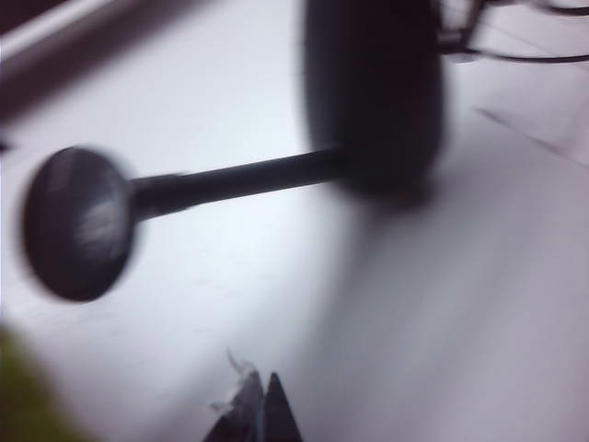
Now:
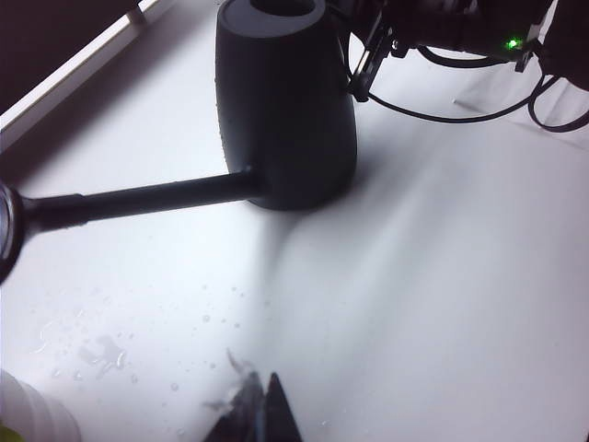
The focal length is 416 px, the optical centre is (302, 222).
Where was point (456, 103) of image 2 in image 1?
[480, 110]
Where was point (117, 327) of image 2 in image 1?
hidden
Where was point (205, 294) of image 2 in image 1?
[200, 256]
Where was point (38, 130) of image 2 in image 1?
[45, 64]
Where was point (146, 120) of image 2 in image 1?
[162, 73]
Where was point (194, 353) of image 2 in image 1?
[180, 314]
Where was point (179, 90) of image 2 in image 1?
[201, 50]
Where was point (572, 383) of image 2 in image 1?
[566, 400]
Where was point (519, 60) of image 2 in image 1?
moved
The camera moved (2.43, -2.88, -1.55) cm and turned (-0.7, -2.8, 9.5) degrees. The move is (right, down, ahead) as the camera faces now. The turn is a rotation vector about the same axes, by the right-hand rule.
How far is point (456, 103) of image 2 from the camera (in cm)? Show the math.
Match in image 1: (480, 110)
Lens distortion: small
With the camera's turn undone = (480, 110) rotated by (0.7, 2.8, -9.5) degrees = (483, 72)
Parallax in y = 72 − 103 = -31 px
Pixels from centre = 72 − 222 = -150 px
Depth = (focal length × move down − pixels from centre × move ahead) ÷ parallax = (416 × (-2.88) − (-150) × (-1.55)) ÷ (-31) = (-1198.08 − 232.5) ÷ (-31) = -1430.58 ÷ (-31) = 46.1 cm
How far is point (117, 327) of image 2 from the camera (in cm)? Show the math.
Match in image 1: hidden, so can't triangulate
Estimated depth ≈ 39.2 cm
